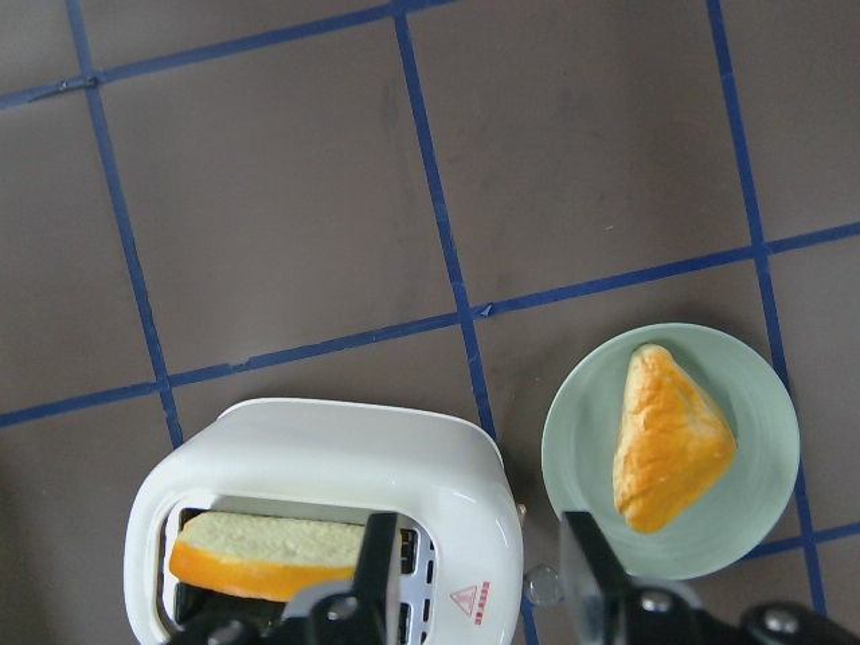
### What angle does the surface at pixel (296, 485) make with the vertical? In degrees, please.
62°

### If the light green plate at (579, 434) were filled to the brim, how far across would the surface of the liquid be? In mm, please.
193 mm

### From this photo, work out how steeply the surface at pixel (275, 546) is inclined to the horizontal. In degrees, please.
81°

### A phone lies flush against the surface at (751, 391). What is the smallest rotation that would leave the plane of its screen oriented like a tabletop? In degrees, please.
22°

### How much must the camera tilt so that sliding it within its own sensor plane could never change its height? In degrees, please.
5°

